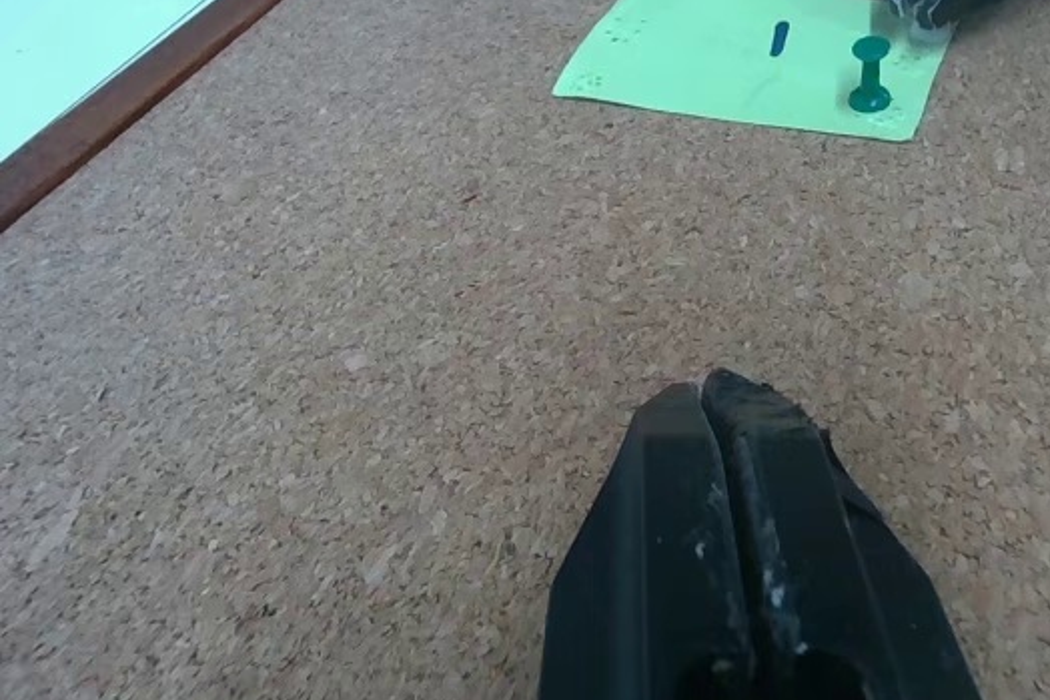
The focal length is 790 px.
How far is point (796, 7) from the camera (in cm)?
17.7
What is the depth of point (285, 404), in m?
0.12
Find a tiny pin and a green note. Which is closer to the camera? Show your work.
Tiny pin: at (870, 99), depth ≈ 14.9 cm
Green note: at (684, 45), depth ≈ 17.2 cm
Compare the depths: 14.9 < 17.2
Closer to the camera: tiny pin
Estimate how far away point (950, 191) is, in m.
0.13
